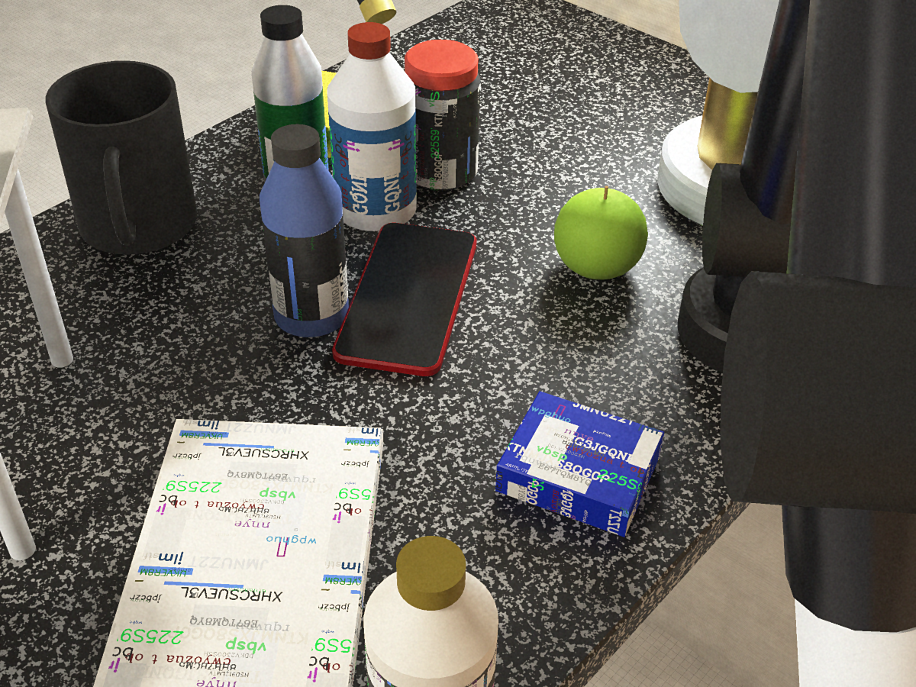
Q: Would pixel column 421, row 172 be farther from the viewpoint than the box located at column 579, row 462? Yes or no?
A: Yes.
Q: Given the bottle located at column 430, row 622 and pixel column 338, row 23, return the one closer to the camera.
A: The bottle located at column 430, row 622.
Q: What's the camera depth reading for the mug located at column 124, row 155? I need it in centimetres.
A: 80.5 cm.
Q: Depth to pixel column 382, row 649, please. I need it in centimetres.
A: 50.7 cm.
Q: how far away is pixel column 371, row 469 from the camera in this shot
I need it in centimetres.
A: 69.1 cm.
